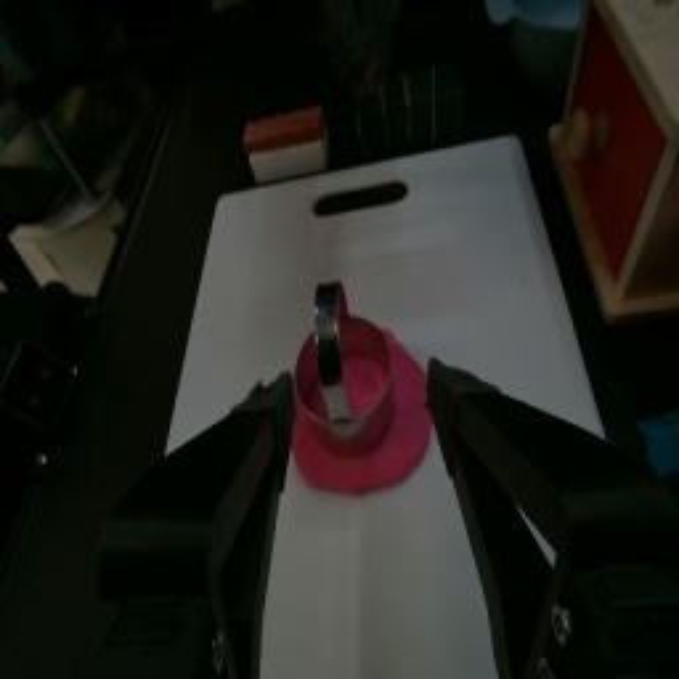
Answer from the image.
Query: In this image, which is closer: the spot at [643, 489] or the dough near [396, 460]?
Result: The spot at [643, 489]
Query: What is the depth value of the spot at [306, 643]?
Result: 22.3 cm
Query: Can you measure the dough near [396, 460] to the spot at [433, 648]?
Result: 7.9 cm
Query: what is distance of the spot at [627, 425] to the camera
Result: 23.4 cm
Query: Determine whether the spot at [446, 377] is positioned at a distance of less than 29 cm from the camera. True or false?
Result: True
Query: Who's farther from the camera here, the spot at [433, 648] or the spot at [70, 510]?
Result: The spot at [70, 510]
